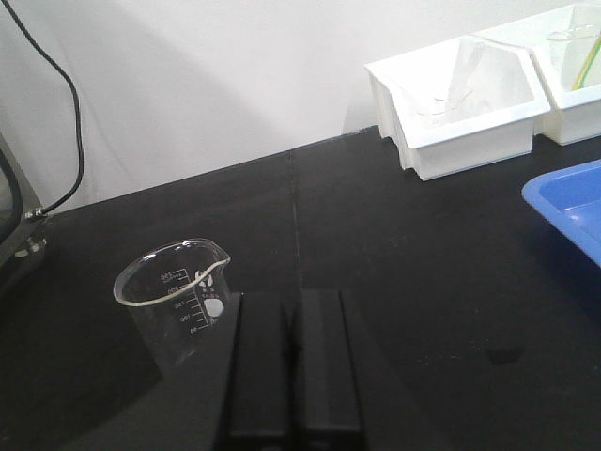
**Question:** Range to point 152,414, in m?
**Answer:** 0.067

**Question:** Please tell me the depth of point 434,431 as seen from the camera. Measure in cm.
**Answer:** 6.8

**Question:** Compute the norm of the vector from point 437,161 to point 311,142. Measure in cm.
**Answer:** 30.5

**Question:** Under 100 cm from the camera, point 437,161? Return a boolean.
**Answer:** True

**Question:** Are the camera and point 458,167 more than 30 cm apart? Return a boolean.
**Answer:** True

